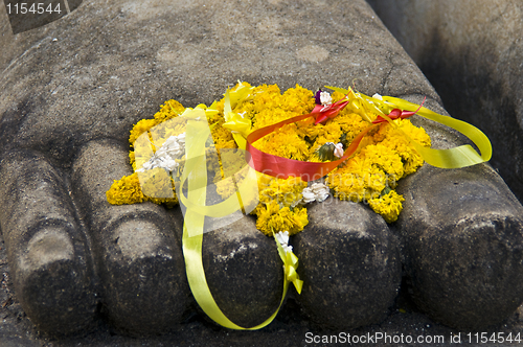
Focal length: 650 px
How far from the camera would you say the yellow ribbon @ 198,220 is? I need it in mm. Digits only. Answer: 574
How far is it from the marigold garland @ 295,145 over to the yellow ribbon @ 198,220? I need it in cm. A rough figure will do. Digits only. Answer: 12
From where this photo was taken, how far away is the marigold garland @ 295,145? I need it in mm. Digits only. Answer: 607
